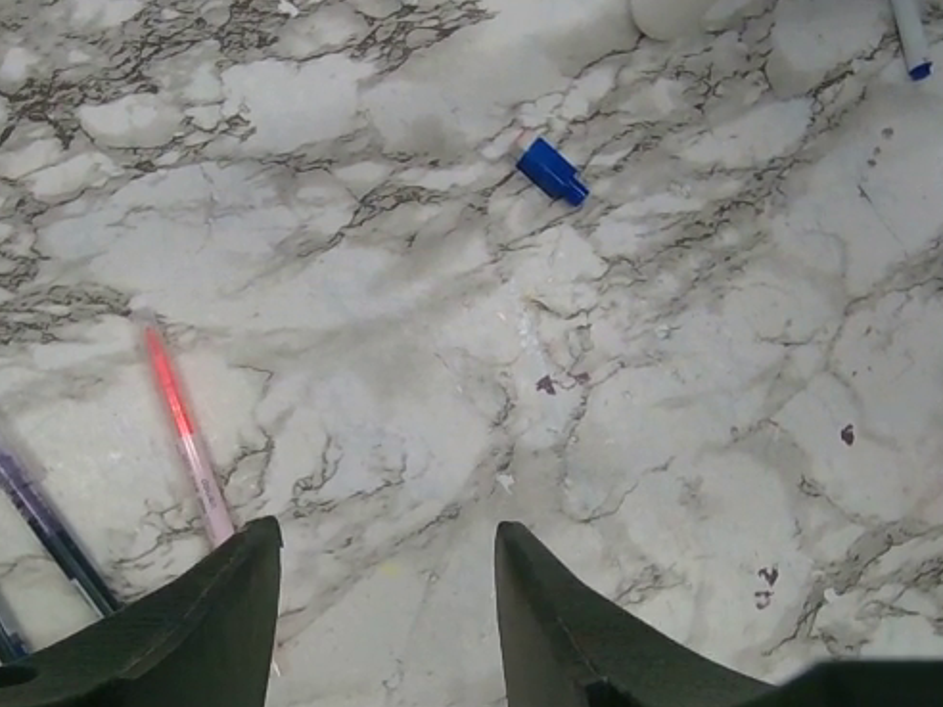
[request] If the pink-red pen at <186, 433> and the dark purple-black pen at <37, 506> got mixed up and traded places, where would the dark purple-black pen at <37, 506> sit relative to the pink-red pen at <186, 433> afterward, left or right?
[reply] right
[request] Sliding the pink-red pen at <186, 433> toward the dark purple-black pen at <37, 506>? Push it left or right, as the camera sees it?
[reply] left
